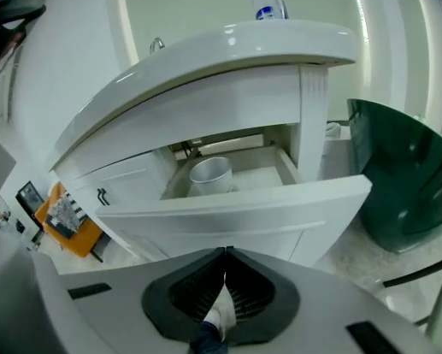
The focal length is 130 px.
Between point 151,152 and point 245,91, the more distant from the lens is point 151,152.
The estimated distance from point 293,129 to the metal cup at 210,176 is 20.0 centimetres.
Of the metal cup at 210,176 and point 251,68, the one with the larger depth is the metal cup at 210,176.
The camera sees point 293,129 at a depth of 23.0 centimetres.
The straight-line distance between point 162,72 and point 129,147 is 19.3 centimetres.
Measured from the camera, point 220,94 is 18.7 centimetres away.
